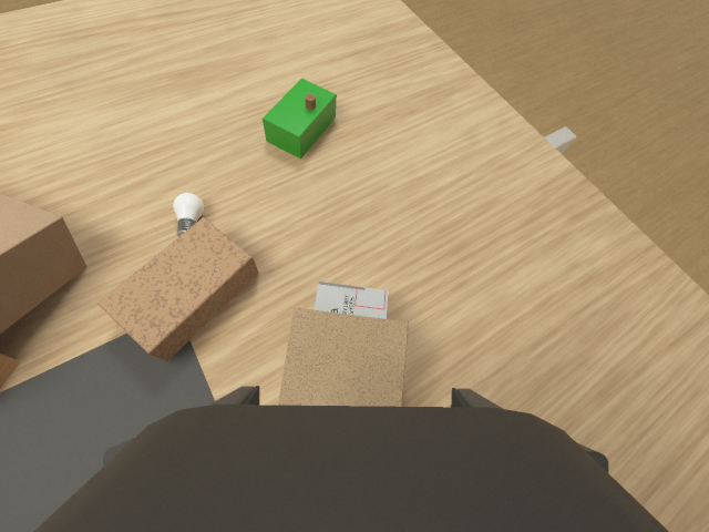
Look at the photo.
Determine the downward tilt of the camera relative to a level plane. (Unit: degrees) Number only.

65

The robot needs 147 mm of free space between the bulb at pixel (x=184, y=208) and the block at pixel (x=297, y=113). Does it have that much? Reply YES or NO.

NO.

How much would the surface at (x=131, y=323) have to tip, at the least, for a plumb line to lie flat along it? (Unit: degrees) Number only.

90

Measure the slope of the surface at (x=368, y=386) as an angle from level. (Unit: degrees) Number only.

11

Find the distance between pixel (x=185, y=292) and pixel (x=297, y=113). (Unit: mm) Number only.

174

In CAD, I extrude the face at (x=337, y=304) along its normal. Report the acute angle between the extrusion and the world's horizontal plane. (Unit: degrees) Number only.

90

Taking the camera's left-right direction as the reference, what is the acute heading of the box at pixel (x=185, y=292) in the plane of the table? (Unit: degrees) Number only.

52

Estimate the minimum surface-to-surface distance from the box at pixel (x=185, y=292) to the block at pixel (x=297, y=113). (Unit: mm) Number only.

102

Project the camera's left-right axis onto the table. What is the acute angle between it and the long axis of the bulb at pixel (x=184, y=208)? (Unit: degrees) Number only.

85

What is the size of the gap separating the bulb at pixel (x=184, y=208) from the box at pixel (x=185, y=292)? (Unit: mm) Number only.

6

